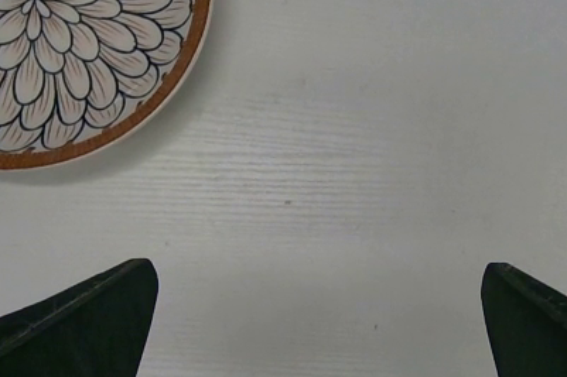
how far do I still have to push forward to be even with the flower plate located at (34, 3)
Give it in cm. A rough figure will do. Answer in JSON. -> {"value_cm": 21}
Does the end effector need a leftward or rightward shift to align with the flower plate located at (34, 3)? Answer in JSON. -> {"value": "left"}
